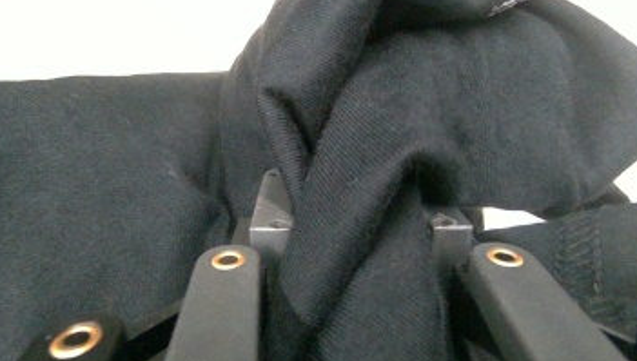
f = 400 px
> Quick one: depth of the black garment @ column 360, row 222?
approximately 7.0 centimetres
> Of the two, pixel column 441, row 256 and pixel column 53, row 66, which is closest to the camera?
pixel column 441, row 256
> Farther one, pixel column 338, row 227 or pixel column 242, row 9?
pixel column 242, row 9
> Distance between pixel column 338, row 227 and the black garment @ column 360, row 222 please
approximately 0.4 centimetres
